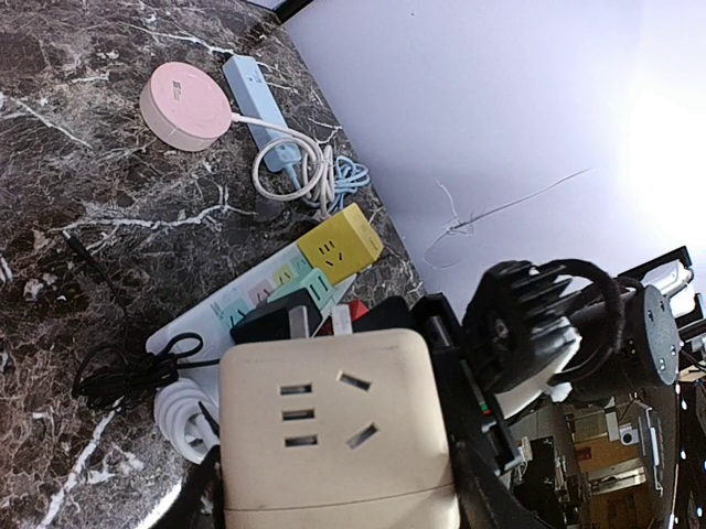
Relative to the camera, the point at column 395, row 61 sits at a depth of 68.7 cm.
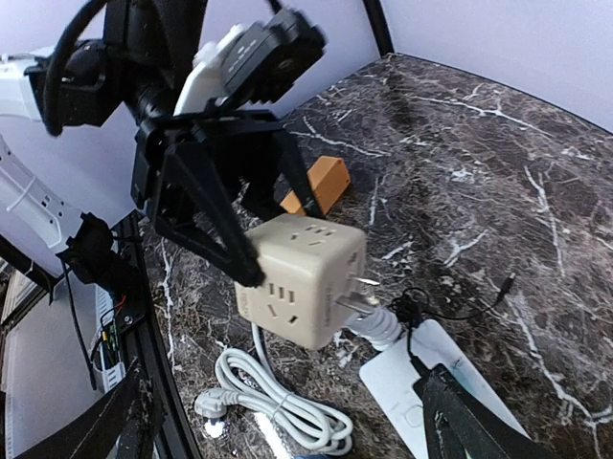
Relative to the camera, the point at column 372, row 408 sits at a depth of 27.1 cm.
